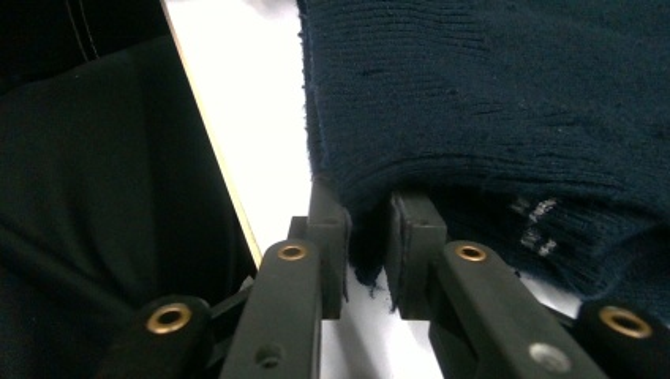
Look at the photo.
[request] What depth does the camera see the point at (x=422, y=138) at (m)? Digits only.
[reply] 0.102
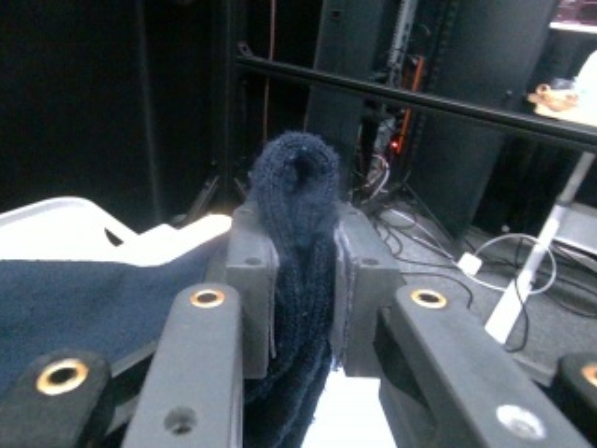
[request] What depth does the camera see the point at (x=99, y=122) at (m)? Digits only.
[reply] 1.091
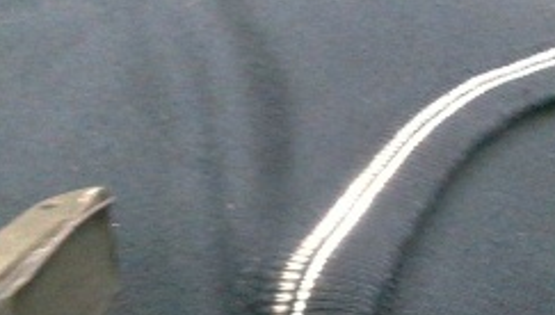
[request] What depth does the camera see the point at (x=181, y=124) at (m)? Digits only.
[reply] 0.193
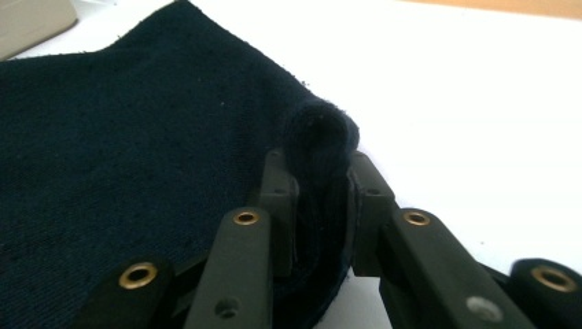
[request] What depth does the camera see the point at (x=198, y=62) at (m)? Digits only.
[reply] 0.190
